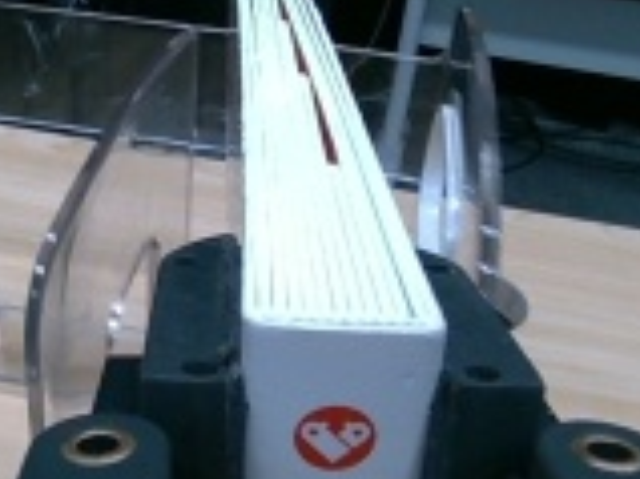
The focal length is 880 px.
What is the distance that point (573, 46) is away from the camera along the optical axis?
173.9cm

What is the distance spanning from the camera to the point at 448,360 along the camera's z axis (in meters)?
0.081

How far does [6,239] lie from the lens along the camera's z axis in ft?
1.225

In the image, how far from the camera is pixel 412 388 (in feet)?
0.254

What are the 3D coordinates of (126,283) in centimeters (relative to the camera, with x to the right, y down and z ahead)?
(-5.3, 1.2, 23.3)

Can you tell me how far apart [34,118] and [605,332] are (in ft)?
0.796

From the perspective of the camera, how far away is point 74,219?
17.1cm

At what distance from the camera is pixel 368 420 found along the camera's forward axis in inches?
3.07

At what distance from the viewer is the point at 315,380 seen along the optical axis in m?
0.076

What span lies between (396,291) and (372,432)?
13mm

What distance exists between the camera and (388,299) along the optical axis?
0.260ft

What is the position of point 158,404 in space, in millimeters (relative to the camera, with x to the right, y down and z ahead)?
(-14, 14, 75)

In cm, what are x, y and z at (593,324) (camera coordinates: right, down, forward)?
(11.3, 3.6, 37.8)

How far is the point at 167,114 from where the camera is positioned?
251 mm
